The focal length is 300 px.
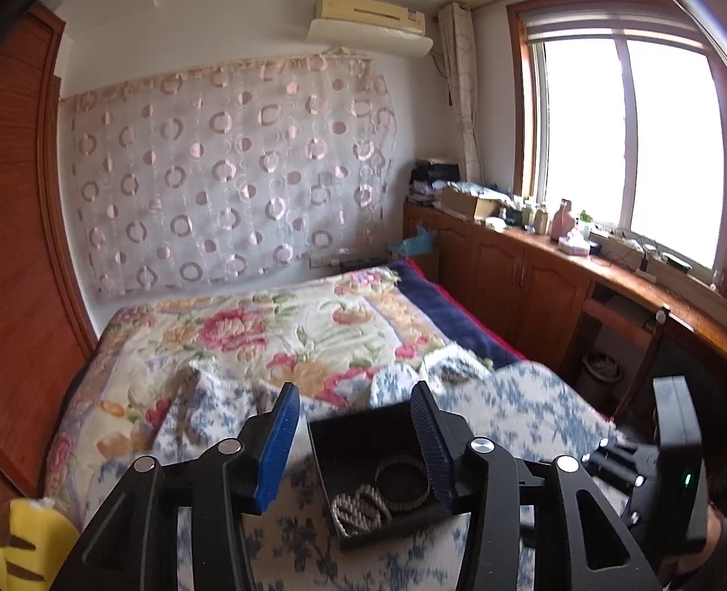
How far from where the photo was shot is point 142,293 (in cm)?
164.2

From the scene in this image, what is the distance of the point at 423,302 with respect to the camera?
4.034ft

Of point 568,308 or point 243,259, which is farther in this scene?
point 243,259

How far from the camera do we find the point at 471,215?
164.0 cm

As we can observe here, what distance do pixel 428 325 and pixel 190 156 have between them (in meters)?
1.685

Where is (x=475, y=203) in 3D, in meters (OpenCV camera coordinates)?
(0.648, -0.538, 1.595)

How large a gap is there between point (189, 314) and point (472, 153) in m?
2.007

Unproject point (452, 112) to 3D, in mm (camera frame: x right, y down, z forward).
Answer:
(682, -1407, 1904)

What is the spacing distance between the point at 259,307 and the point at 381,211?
131.9 cm

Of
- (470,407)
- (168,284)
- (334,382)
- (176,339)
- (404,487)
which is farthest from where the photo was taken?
(168,284)

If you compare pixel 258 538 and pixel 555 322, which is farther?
pixel 555 322

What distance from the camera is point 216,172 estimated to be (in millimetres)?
1600

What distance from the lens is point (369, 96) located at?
1.769 m

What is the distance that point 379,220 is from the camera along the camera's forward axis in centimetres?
217.4

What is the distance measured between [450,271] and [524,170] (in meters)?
0.863

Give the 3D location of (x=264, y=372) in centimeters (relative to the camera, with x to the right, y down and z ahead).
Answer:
(-29.0, 22.3, 81.9)

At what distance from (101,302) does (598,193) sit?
3.274m

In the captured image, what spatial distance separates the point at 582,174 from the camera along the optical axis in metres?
1.338

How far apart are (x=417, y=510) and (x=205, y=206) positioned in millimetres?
1935

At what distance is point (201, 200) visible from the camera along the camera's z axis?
63.95 inches

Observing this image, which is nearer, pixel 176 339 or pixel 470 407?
pixel 470 407

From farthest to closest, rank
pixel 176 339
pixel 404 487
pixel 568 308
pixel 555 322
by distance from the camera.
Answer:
pixel 555 322, pixel 568 308, pixel 176 339, pixel 404 487

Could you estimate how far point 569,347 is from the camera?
1162 millimetres
